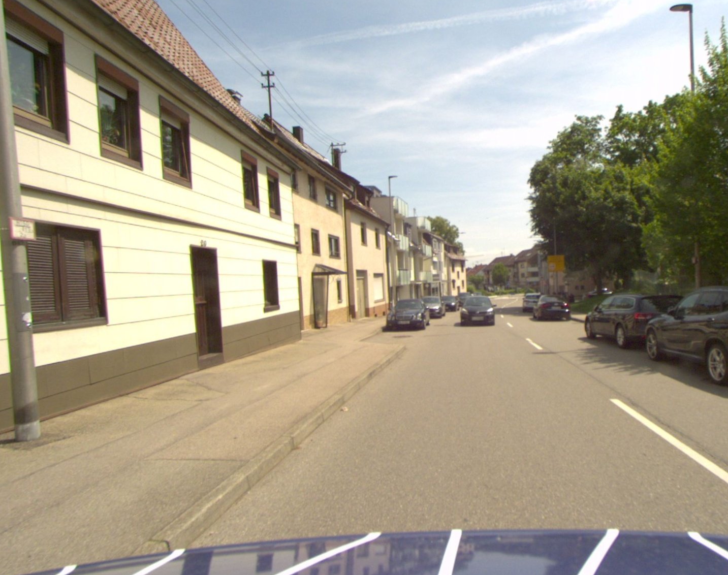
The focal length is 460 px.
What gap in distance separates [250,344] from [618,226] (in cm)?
2606

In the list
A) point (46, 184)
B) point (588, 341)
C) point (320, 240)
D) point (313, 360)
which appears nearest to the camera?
point (46, 184)

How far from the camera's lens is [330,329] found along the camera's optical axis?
2058 centimetres

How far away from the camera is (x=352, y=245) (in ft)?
86.0

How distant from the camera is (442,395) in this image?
7508mm

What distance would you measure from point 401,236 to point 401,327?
1689 centimetres

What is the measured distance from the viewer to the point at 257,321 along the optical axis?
38.6 ft

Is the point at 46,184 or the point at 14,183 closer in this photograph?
the point at 14,183

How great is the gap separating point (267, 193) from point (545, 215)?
92.8 feet

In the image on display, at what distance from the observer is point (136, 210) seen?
25.7 ft

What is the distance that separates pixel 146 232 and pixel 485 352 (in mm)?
8713

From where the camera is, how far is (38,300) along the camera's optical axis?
6.13 meters

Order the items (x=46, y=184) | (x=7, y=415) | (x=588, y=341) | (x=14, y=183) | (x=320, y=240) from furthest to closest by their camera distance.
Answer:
(x=320, y=240)
(x=588, y=341)
(x=46, y=184)
(x=14, y=183)
(x=7, y=415)

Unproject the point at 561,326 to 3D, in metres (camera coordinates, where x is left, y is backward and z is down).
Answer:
(-9.73, -20.98, 1.92)

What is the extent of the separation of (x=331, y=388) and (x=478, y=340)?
9397mm

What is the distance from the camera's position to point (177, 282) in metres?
8.62

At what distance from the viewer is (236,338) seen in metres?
10.6

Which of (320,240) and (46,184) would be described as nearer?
(46,184)

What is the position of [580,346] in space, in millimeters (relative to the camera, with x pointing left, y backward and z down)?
(-6735, -13160, 1802)

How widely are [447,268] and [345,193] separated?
4249 cm

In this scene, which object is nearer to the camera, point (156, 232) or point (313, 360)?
point (156, 232)

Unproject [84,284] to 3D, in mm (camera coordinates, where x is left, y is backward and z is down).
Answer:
(3414, -6765, -22)

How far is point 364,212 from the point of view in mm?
27673
